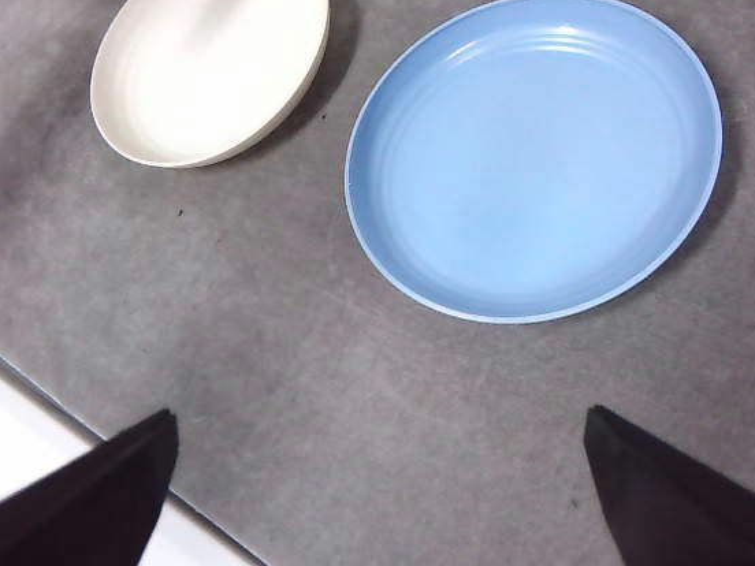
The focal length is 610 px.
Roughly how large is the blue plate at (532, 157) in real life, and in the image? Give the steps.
Actual span ≈ 19.8 cm
Edge pixels: (350, 218), (715, 96)
Span in pixels = √((715 - 350)² + (218 - 96)²) = 385 px
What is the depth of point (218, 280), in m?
0.406
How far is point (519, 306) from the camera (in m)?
0.320
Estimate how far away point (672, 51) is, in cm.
32.5
